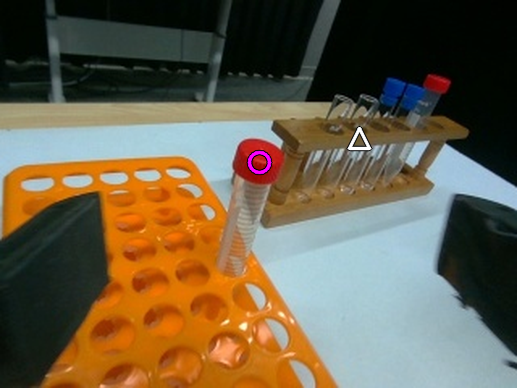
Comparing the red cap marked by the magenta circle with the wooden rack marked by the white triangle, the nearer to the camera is the red cap.
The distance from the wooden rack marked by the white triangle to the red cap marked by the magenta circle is 7 inches.
